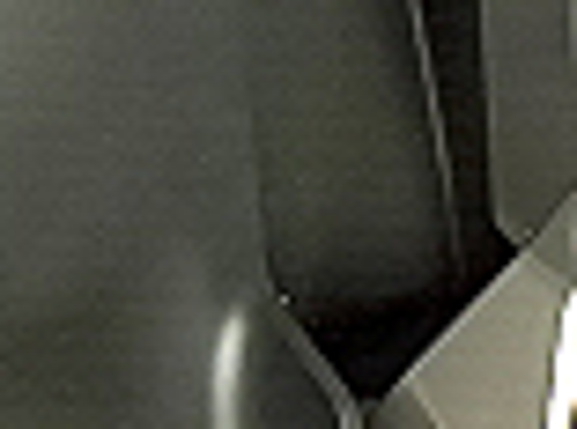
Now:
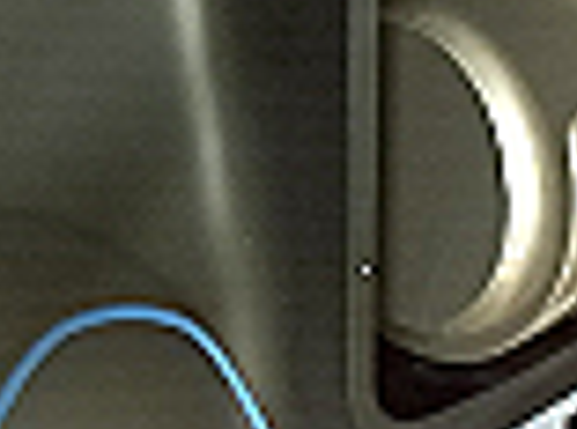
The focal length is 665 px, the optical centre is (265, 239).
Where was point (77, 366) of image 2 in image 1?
out of view
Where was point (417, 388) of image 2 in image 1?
out of view
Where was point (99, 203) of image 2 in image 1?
out of view
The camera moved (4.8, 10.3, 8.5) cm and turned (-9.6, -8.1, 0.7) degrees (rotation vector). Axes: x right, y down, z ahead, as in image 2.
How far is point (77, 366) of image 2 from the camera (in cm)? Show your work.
Same point in image 1: out of view, so can't triangulate
Estimated depth ≈ 19.5 cm
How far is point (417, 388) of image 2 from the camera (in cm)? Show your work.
Same point in image 1: out of view, so can't triangulate
Estimated depth ≈ 27.2 cm
